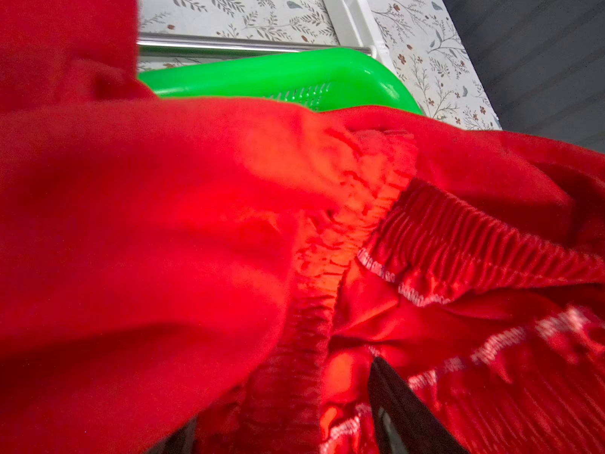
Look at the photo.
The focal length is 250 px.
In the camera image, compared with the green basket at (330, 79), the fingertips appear lower.
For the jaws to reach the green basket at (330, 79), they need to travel 3.7 centimeters to the right, 9.4 centimeters up and 16.2 centimeters forward.
